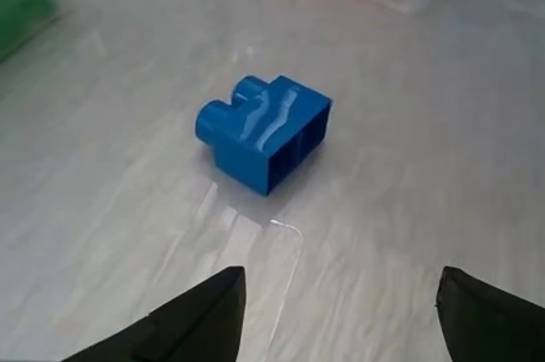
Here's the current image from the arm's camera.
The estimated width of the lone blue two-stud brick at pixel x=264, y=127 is 7 cm.
